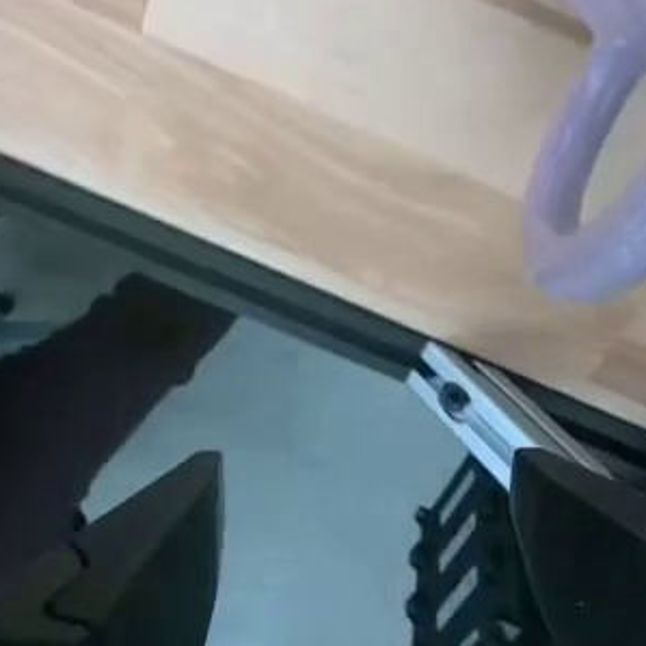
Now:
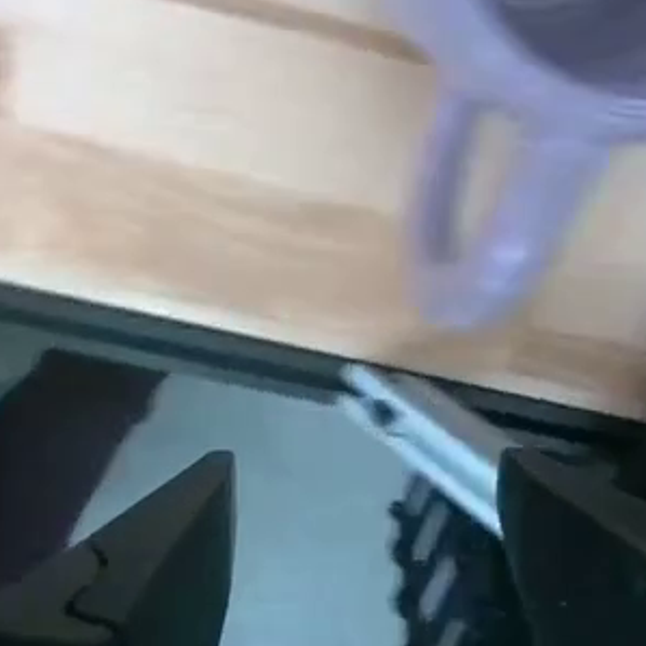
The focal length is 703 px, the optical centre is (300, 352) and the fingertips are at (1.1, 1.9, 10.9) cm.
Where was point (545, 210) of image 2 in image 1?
out of view
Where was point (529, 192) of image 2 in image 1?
out of view
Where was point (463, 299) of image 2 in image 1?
[583, 271]
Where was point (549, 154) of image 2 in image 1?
out of view
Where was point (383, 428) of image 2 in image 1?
[449, 412]
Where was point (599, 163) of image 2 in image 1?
out of view
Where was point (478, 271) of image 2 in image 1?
[608, 243]
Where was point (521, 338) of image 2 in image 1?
[612, 348]
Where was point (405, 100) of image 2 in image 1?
[547, 77]
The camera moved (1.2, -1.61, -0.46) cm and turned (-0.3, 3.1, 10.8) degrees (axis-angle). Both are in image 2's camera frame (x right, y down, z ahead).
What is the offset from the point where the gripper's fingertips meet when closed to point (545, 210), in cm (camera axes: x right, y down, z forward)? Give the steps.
Same point in image 1: out of view, so can't triangulate
Estimated depth ≈ 11.5 cm
Right of the camera = (x - centre x) * depth / focal length = (545 - 300) * 11.5 / 703 = 4.0 cm
Down from the camera = (y - centre y) * depth / focal length = (210 - 352) * 11.5 / 703 = -2.3 cm
From the fingertips = (right, down, depth) - fingertips = (4.0, -2.3, 11.5) - (1.1, 1.9, 10.9) = (2.9, -4.2, 0.6) cm
Would the fingertips close on that exact spot? no
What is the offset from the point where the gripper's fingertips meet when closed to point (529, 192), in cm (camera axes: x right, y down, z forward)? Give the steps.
Same point in image 1: out of view, so can't triangulate
Estimated depth ≈ 11.4 cm
Right of the camera = (x - centre x) * depth / focal length = (529 - 300) * 11.4 / 703 = 3.7 cm
Down from the camera = (y - centre y) * depth / focal length = (192 - 352) * 11.4 / 703 = -2.6 cm
From the fingertips = (right, down, depth) - fingertips = (3.7, -2.6, 11.4) - (1.1, 1.9, 10.9) = (2.6, -4.5, 0.5) cm
Would the fingertips close on that exact spot? no
